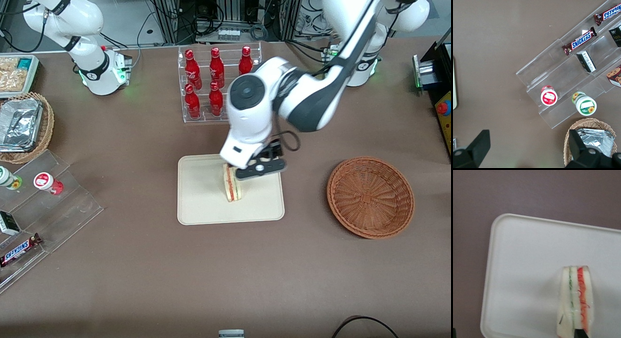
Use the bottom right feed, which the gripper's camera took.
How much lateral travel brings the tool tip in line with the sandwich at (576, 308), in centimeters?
Right by 9.1 cm.
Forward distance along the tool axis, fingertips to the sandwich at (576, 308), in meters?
0.179 m.
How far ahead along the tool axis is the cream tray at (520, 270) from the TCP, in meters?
0.242 m.
